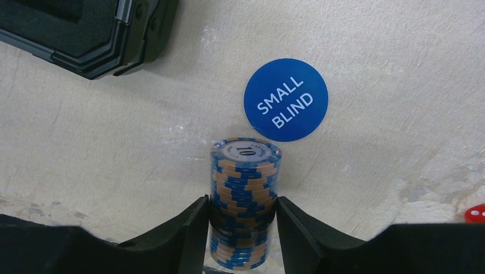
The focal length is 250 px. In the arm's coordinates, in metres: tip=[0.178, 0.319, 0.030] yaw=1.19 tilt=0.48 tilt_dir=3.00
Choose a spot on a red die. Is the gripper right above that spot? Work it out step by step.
Red die: at (473, 210)
Spot straight below the gripper: (243, 201)
Gap right in the picture ≈ 0.148 m
Gap up in the picture ≈ -0.014 m
Picture right, in the arm's axes = (cos(yaw), sin(yaw)) = (cos(1.19), sin(1.19)) = (0.372, 0.928)
Picture up, in the arm's axes = (-sin(yaw), cos(yaw)) = (-0.928, 0.372)
Move = gap right × picture right + gap up × picture up = 0.148 × (0.372, 0.928) + (-0.014) × (-0.928, 0.372) = (0.068, 0.132) m
Goal = tip + move = (0.178, 0.319) + (0.068, 0.132) = (0.246, 0.451) m
Length of the move = √(0.068² + 0.132²) = 0.148 m
Lined up (within 0.02 m)? 0.148 ≥ 0.02, so no
